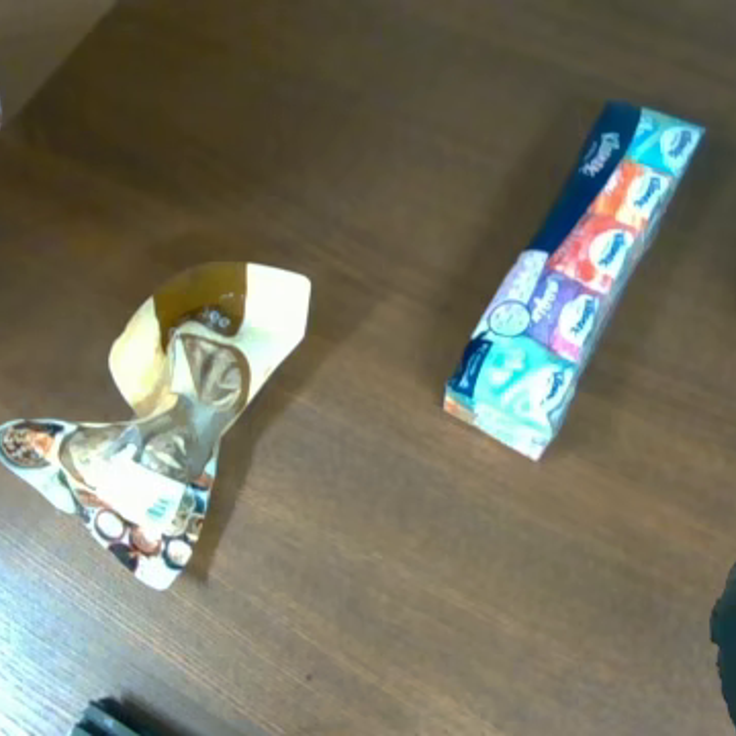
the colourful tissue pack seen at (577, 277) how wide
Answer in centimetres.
6.5 cm
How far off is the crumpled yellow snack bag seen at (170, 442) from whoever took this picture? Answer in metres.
0.418 m
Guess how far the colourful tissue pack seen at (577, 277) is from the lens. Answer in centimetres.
42.8 cm
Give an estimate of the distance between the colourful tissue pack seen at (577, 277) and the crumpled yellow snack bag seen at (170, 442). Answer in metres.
0.280 m
